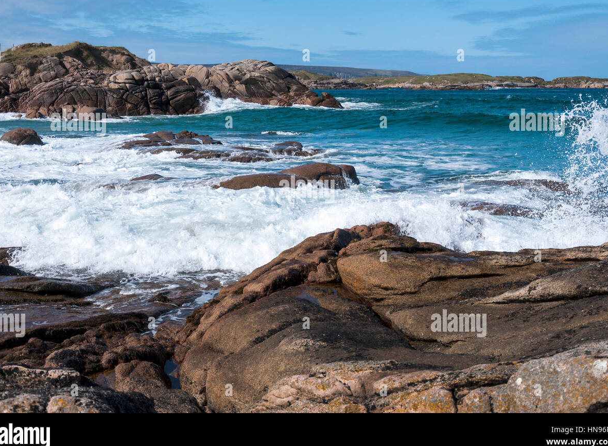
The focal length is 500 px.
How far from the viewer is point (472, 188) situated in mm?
14114

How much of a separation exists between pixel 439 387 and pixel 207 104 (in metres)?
50.3

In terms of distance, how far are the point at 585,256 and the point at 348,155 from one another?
51.2 ft

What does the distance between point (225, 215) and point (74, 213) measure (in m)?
3.28

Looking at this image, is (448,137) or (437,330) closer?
(437,330)

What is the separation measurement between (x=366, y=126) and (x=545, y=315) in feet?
101

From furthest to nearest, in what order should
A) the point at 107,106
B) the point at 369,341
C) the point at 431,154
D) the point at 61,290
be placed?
the point at 107,106, the point at 431,154, the point at 61,290, the point at 369,341

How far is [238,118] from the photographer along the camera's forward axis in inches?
1651

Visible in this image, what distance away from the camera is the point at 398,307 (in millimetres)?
5817

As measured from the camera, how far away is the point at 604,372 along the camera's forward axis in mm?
2644

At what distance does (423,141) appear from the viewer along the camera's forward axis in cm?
2664

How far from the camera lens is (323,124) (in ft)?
118

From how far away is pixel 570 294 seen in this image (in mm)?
4979

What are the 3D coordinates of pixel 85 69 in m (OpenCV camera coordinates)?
(-22.74, -15.98, 51.82)

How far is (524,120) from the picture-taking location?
34.9 meters

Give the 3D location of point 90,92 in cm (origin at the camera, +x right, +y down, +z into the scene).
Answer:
(-1832, -1118, 4288)

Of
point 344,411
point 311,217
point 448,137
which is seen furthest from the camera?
point 448,137

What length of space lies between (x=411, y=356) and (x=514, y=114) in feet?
119

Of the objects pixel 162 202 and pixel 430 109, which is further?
pixel 430 109

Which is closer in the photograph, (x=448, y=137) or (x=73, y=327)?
(x=73, y=327)

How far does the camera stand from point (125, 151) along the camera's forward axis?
20336 mm

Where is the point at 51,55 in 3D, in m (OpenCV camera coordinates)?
(-27.00, -17.94, 53.34)

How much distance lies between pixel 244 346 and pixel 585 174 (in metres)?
14.2
